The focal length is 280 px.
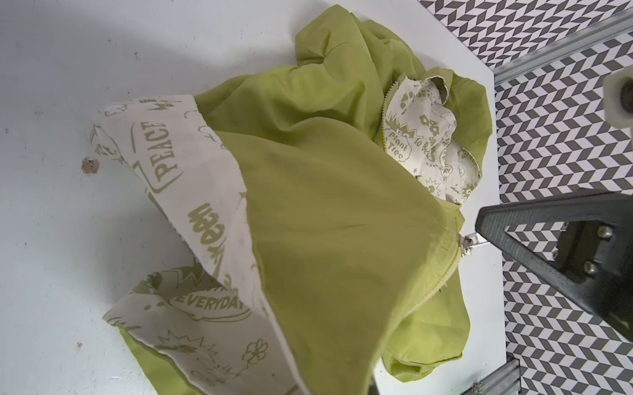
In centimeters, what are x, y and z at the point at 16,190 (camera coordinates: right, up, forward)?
(-20.3, 0.4, 20.9)

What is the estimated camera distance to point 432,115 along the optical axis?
0.400 m

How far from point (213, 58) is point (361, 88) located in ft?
0.523

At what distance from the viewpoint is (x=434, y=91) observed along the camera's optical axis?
42.3cm

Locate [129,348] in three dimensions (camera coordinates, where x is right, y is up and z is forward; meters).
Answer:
(-0.148, -0.113, 0.232)

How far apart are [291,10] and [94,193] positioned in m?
0.308

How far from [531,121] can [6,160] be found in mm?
969

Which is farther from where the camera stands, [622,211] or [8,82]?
[8,82]

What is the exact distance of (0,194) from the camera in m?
0.204

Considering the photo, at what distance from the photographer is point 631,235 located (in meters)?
0.145

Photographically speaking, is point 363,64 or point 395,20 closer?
point 363,64

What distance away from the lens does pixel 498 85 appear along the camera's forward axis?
2.621 ft

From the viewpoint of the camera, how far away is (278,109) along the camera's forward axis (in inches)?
10.41

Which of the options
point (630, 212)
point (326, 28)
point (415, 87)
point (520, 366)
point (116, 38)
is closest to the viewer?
point (630, 212)

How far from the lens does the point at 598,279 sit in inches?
5.92

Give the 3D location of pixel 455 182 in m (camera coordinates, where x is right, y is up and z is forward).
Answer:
(0.226, 0.022, 0.445)

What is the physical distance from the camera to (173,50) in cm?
28.4

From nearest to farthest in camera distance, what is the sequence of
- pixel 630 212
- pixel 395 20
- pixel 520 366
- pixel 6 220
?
pixel 630 212 → pixel 6 220 → pixel 395 20 → pixel 520 366

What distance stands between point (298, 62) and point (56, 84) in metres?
0.233

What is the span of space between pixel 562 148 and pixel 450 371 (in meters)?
0.594

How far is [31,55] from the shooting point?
224 millimetres

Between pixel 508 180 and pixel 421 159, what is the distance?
0.560 metres

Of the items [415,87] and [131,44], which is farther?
[415,87]
